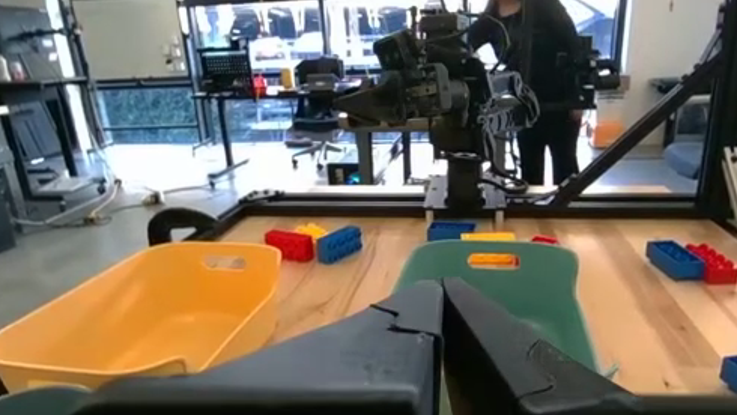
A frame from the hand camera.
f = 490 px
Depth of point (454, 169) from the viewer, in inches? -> The depth is 29.5in.
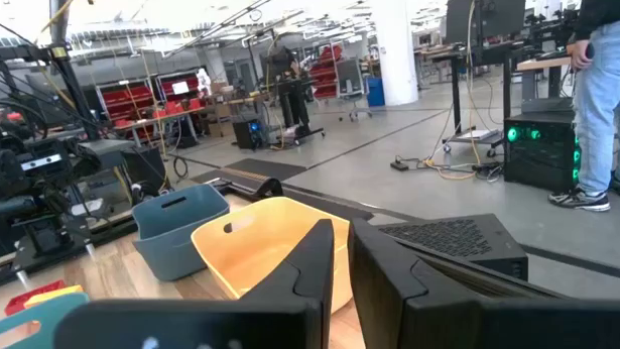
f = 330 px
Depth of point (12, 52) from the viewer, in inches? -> The depth is 40.6in.
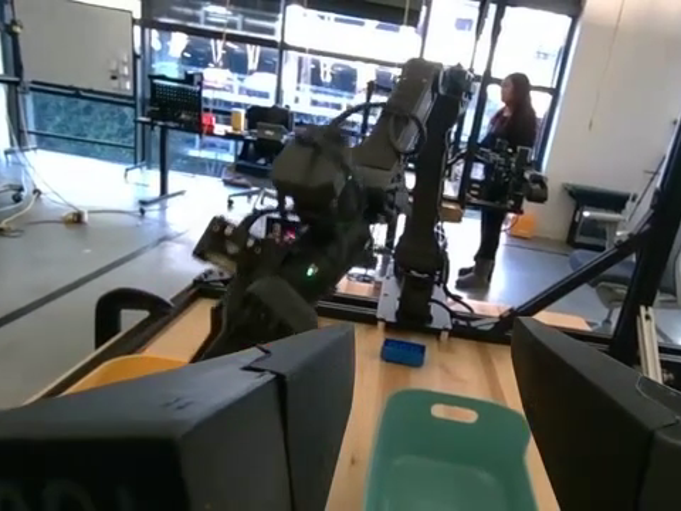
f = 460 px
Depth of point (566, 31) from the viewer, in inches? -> The depth is 163.6in.
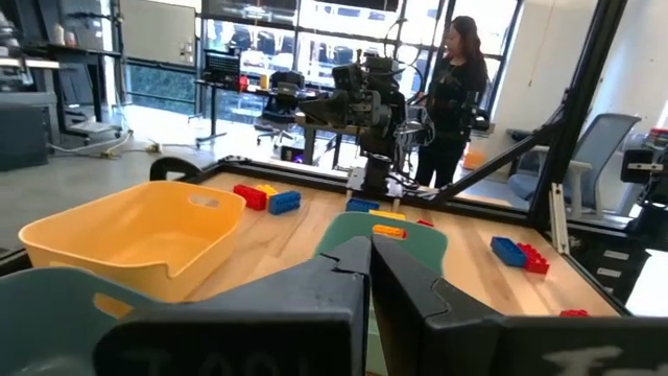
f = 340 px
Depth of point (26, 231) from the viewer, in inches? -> The depth is 11.8in.
